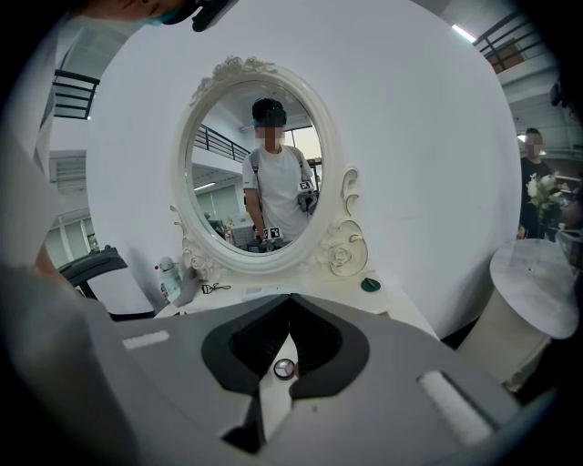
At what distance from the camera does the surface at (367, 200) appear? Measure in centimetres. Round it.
36 cm
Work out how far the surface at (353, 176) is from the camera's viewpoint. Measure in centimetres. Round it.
32 cm
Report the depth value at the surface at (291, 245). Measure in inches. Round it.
16 in
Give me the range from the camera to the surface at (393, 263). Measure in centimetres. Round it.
40 cm
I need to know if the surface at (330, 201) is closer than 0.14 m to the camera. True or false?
false
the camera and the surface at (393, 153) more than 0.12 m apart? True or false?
true
